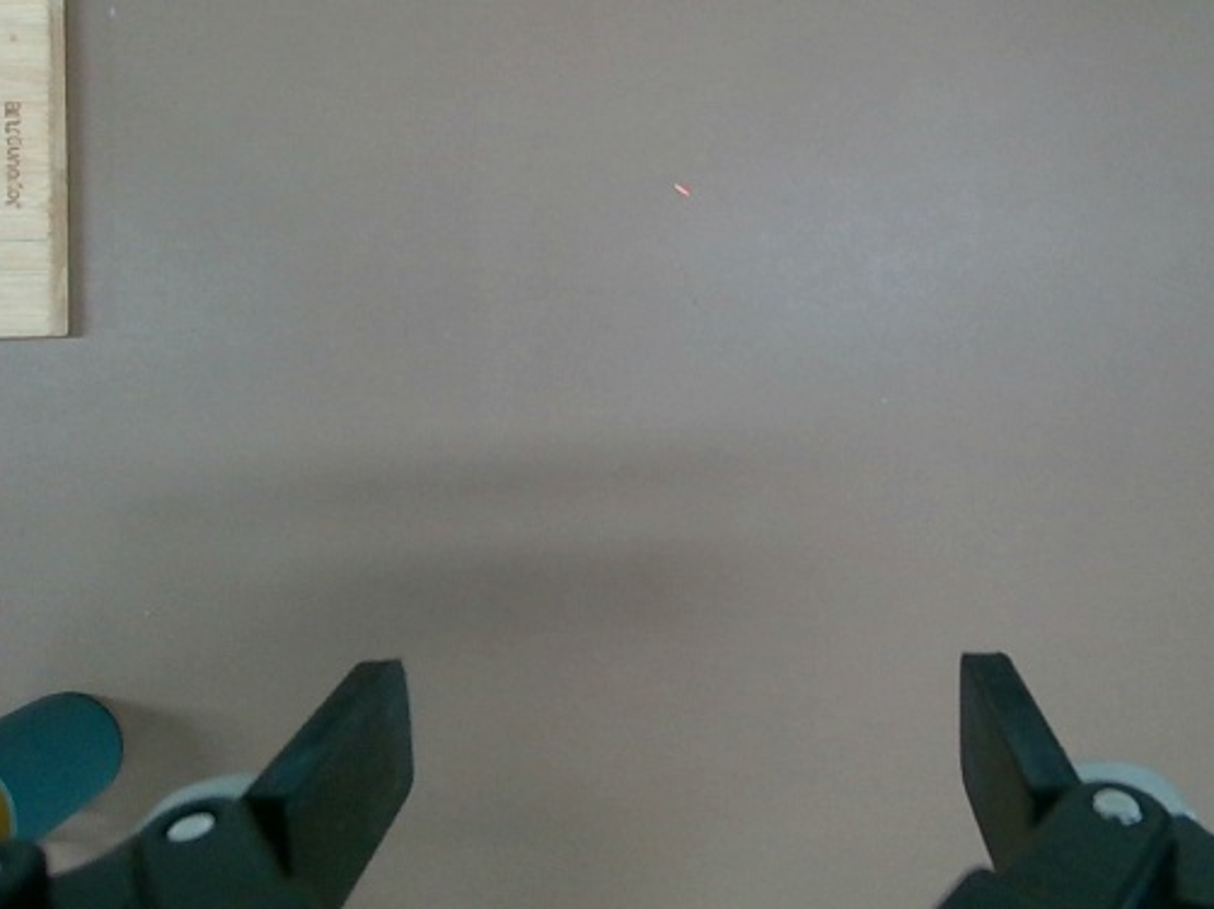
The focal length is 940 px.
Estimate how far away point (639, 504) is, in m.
0.626
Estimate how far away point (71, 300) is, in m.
0.621
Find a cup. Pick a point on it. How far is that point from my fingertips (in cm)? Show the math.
Where the fingertips would meet: pixel (686, 673), depth ≈ 16.4 cm
Cup: pixel (30, 765), depth ≈ 54.5 cm
Ahead = object depth - fingertip depth = 54.5 - 16.4 = 38.1 cm
Right of the fingertips ≈ -41.1 cm
Down from the fingertips ≈ 19.5 cm
Distance = √(ahead² + right² + down²) = √(38.1² + (-41.1)² + 19.5²) = 59.3 cm
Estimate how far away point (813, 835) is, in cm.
62.7
